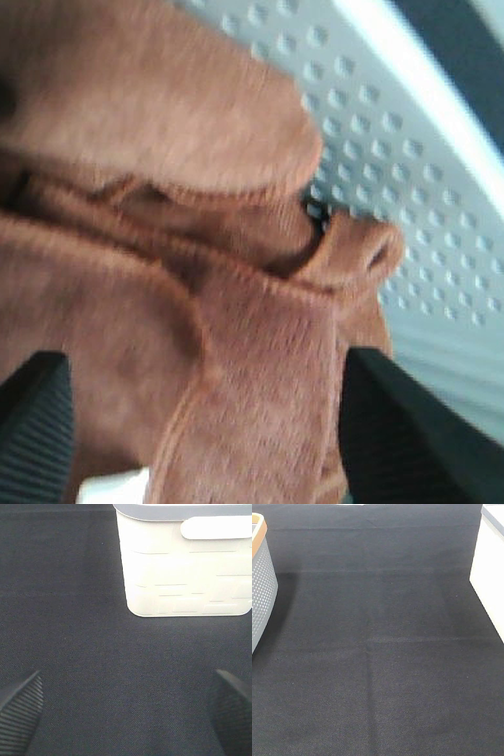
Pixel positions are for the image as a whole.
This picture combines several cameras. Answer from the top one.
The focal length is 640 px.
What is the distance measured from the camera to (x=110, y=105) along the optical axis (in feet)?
0.432

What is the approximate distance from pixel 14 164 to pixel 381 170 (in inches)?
3.82

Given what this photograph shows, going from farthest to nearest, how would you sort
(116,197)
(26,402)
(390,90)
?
(116,197), (390,90), (26,402)

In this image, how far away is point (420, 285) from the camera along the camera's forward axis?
0.227 m

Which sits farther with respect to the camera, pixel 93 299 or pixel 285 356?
pixel 285 356

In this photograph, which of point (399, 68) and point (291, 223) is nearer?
point (399, 68)

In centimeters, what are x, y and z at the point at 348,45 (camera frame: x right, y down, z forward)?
(2.1, -4.5, 13.9)

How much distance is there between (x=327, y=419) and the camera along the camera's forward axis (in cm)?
19.7

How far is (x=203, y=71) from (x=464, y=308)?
12.8cm

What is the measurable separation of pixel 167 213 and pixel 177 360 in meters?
0.044

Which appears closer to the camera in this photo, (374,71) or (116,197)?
(374,71)

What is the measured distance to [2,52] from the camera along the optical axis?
0.124 metres

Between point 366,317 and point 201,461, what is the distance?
0.254 feet

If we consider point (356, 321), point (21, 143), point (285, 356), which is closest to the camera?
point (21, 143)

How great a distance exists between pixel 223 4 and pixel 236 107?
2.3 centimetres

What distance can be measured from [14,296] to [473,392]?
0.173 m

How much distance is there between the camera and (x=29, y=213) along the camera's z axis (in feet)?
0.476

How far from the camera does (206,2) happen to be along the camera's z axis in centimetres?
14.2

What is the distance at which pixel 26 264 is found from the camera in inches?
5.34

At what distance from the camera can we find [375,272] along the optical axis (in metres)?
0.207

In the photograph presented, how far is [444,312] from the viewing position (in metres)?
0.231

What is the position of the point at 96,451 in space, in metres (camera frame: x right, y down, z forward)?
(-0.036, 0.046, 0.148)

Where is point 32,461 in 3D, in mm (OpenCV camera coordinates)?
(-33, 31, 95)
